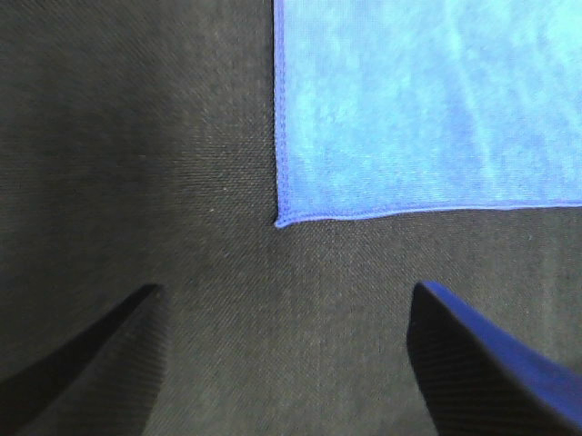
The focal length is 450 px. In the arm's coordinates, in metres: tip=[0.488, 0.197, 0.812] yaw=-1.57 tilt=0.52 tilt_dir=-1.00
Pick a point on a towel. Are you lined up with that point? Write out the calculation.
Towel: at (416, 104)
Spot straight below the gripper: (202, 253)
Error right in the image ≈ 0.123 m
Error up in the image ≈ 0.073 m
Image right, in the arm's axes = (cos(yaw), sin(yaw)) = (cos(-1.57), sin(-1.57)) = (0.001, -1.000)
Image up, in the arm's axes = (-sin(yaw), cos(yaw)) = (1.000, 0.001)
Move = error right × image right + error up × image up = 0.123 × (0.001, -1.000) + 0.073 × (1.000, 0.001) = (0.073, -0.123) m
New position = tip + move = (0.488, 0.197) + (0.073, -0.123) = (0.561, 0.074) m
Length of the move = √(0.073² + (-0.123)²) = 0.143 m
Lined up (within 0.02 m)? 0.143 ≥ 0.02, so no
